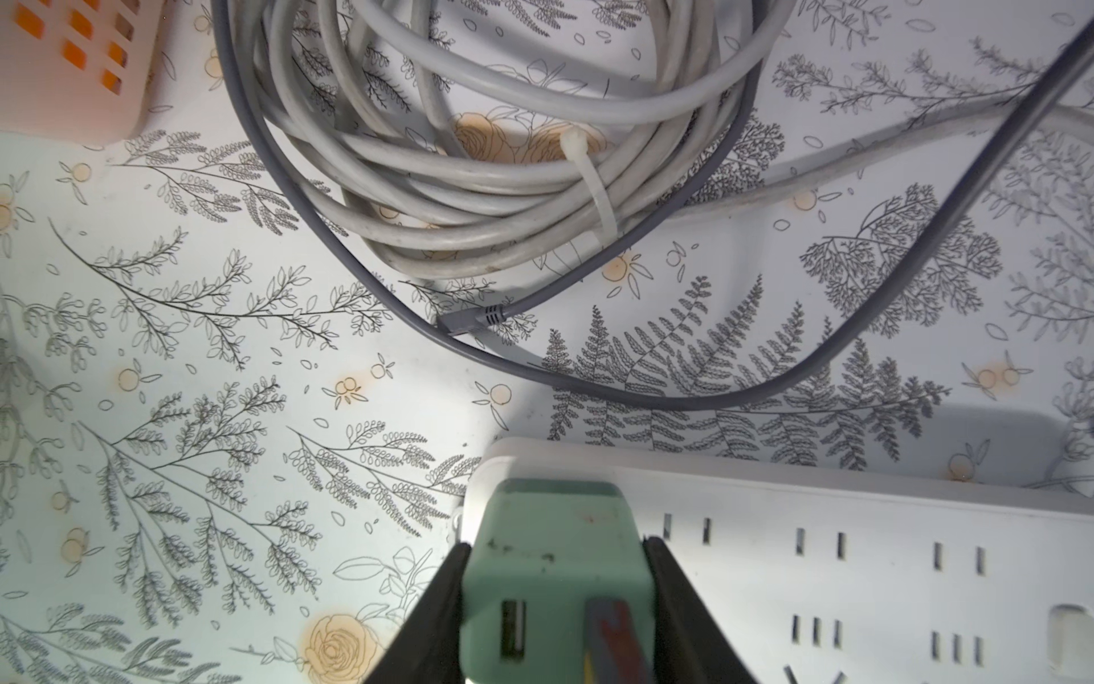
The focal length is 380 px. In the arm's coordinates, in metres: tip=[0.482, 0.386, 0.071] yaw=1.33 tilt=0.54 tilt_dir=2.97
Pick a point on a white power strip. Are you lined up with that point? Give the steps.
White power strip: at (858, 534)
Spot straight below the gripper: (554, 563)
Error right in the picture ~ 0.093 m
Error up in the picture ~ -0.002 m
Picture right, in the arm's axes = (cos(yaw), sin(yaw)) = (cos(1.33), sin(1.33)) = (0.238, 0.971)
Picture up, in the arm's axes = (-sin(yaw), cos(yaw)) = (-0.971, 0.238)
Move = error right * picture right + error up * picture up = 0.093 * (0.238, 0.971) + (-0.002) * (-0.971, 0.238) = (0.024, 0.090) m
Target = tip + move = (0.482, 0.386) + (0.024, 0.090) = (0.506, 0.476) m
Distance to move = sqrt(0.024**2 + 0.090**2) = 0.093 m
Lined up (within 0.02 m)? 0.093 >= 0.02, so no
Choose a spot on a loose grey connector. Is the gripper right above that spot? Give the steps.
Loose grey connector: at (474, 320)
Spot straight below the gripper: (554, 563)
Error right in the picture ~ -0.035 m
Error up in the picture ~ 0.064 m
Picture right, in the arm's axes = (cos(yaw), sin(yaw)) = (cos(1.33), sin(1.33)) = (0.238, 0.971)
Picture up, in the arm's axes = (-sin(yaw), cos(yaw)) = (-0.971, 0.238)
Move = error right * picture right + error up * picture up = -0.035 * (0.238, 0.971) + 0.064 * (-0.971, 0.238) = (-0.070, -0.019) m
Target = tip + move = (0.482, 0.386) + (-0.070, -0.019) = (0.412, 0.367) m
Distance to move = sqrt((-0.070)**2 + (-0.019)**2) = 0.073 m
Lined up (within 0.02 m)? 0.073 >= 0.02, so no
